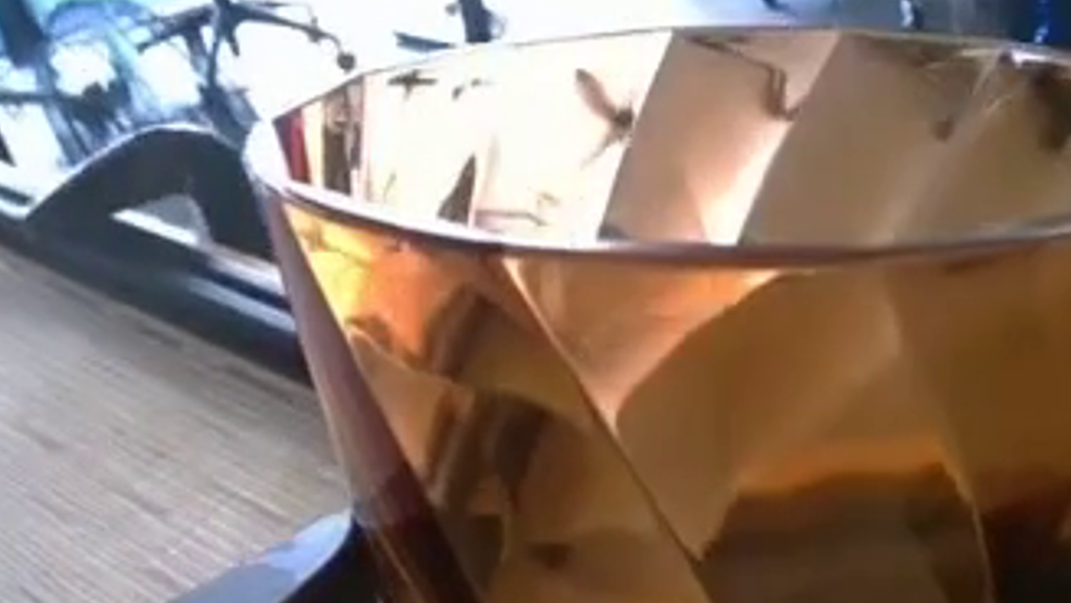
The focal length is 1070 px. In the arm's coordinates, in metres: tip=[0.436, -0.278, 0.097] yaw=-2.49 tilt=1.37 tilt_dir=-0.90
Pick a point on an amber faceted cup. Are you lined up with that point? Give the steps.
Amber faceted cup: pixel (751, 489)
Where the gripper would land, going straight down: below the picture
Error right in the picture: about 0.000 m
Error up in the picture: about -0.023 m (measured in the arm's xy plane; from this camera angle, the point appears above the landing spot)
Picture right, in the arm's axes = (cos(yaw), sin(yaw)) = (cos(-2.49), sin(-2.49)) = (-0.795, -0.606)
Picture up, in the arm's axes = (-sin(yaw), cos(yaw)) = (0.606, -0.795)
Move = error right * picture right + error up * picture up = 0.000 * (-0.795, -0.606) + (-0.023) * (0.606, -0.795) = (-0.014, 0.018) m
Goal = tip + move = (0.436, -0.278) + (-0.014, 0.018) = (0.422, -0.260) m
Length of the move = sqrt((-0.014)^2 + 0.018^2) = 0.023 m
Lined up (within 0.02 m)? 0.023 >= 0.02, so no
